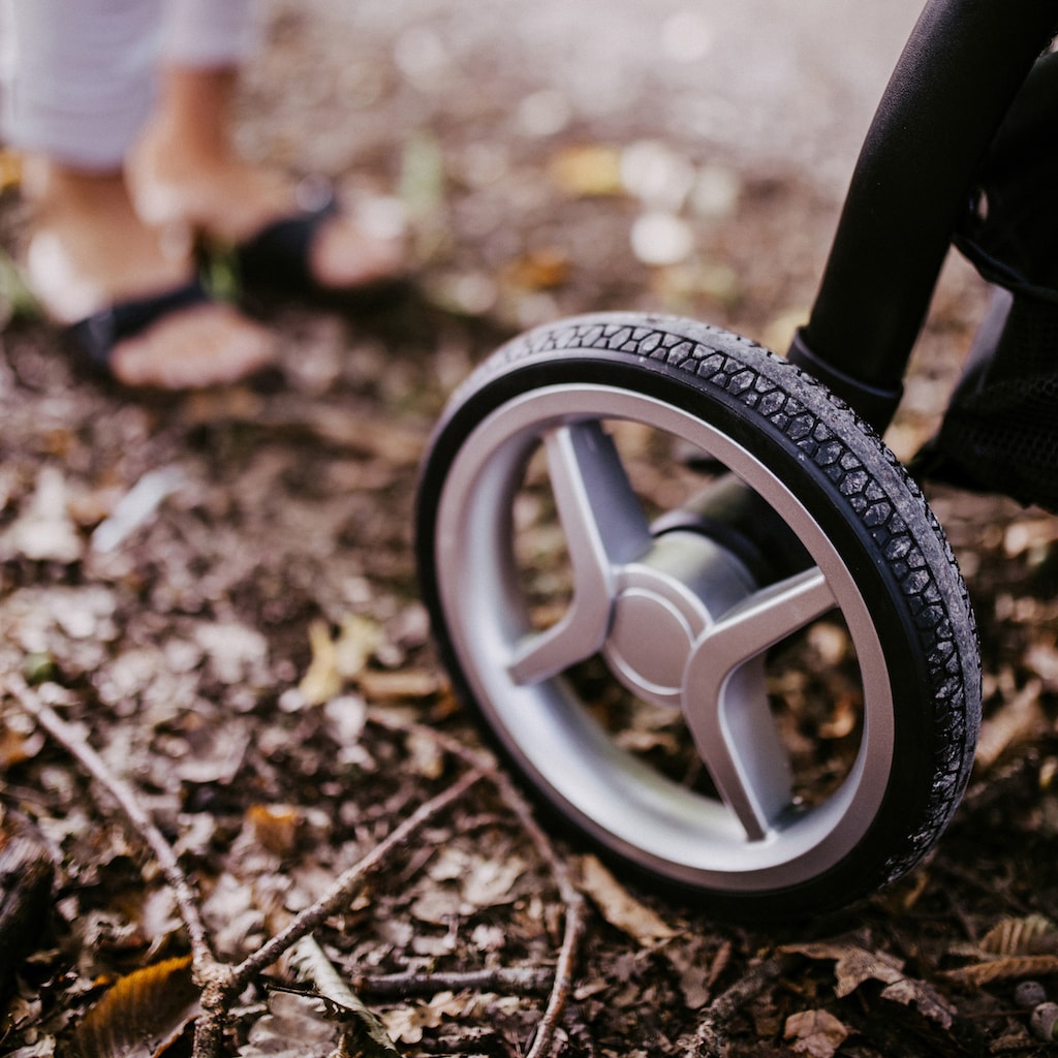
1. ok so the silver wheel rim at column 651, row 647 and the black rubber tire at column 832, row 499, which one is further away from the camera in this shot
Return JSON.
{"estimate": "silver wheel rim"}
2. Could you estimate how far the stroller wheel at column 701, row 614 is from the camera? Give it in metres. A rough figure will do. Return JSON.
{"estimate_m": 0.52}
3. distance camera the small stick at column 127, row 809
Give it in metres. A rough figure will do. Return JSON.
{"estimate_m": 0.57}
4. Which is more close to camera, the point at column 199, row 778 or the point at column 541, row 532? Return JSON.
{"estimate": "point at column 199, row 778"}
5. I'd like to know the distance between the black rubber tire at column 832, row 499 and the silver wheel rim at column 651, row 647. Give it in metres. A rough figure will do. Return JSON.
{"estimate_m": 0.11}
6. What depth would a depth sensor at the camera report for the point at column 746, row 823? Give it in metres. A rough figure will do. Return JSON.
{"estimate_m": 0.53}
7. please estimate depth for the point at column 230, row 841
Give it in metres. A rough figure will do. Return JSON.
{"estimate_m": 0.58}
